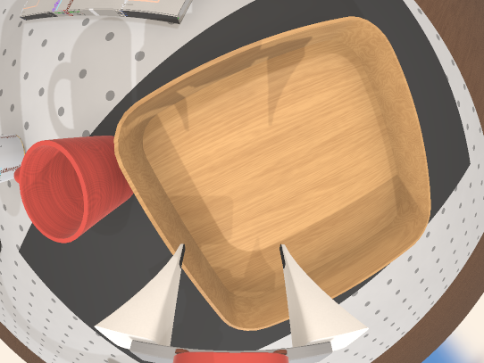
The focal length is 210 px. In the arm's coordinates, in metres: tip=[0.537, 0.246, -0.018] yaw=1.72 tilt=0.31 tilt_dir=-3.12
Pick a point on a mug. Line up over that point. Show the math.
Mug: pixel (61, 186)
Where the gripper would land: (230, 216)
Offset right in the image: about -0.141 m
Offset up in the image: about 0.037 m
Image right, in the arm's axes = (cos(yaw), sin(yaw)) = (cos(1.72), sin(1.72)) = (-0.149, 0.989)
Image up, in the arm's axes = (-sin(yaw), cos(yaw)) = (-0.989, -0.149)
Move = offset right * image right + offset up * image up = -0.141 * (-0.149, 0.989) + 0.037 * (-0.989, -0.149) = (-0.016, -0.145) m
Target = tip + move = (0.537, 0.246) + (-0.016, -0.145) = (0.521, 0.101) m
Length of the move = sqrt((-0.016)^2 + (-0.145)^2) = 0.146 m
Already lined up (within 0.02 m)? 0.146 >= 0.02, so no
